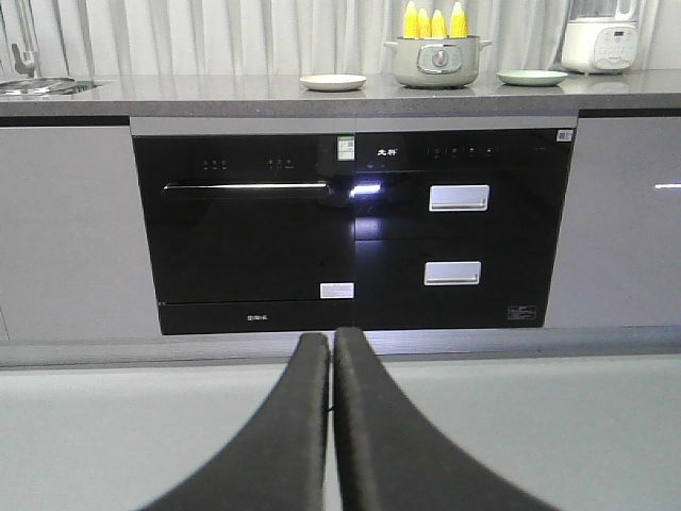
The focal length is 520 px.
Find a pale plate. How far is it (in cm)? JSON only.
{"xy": [315, 82], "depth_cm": 146.0}
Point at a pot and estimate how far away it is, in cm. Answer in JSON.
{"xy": [424, 63], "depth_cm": 142.5}
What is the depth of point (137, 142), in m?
1.38
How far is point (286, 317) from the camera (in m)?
1.61
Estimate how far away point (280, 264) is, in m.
1.53
